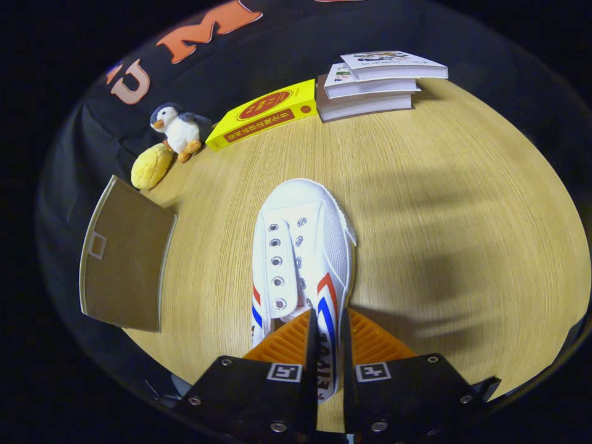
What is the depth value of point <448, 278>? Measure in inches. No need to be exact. ~5in
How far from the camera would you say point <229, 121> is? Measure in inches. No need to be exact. ~16in
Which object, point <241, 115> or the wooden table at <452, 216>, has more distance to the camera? point <241, 115>
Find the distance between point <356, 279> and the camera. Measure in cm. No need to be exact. ~16cm
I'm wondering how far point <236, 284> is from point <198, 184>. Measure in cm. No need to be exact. ~27cm
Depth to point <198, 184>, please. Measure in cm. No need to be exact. ~38cm
